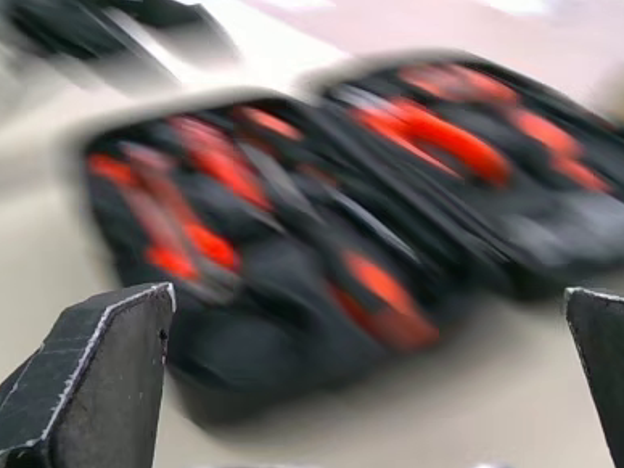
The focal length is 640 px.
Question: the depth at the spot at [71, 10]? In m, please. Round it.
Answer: about 0.32 m

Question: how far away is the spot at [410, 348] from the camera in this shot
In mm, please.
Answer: about 242 mm

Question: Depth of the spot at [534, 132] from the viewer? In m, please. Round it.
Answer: about 0.37 m

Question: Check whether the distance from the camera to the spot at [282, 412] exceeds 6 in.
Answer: yep

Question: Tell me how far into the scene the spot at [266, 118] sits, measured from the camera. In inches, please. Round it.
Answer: about 15 in

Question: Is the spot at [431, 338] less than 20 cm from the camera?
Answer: nope

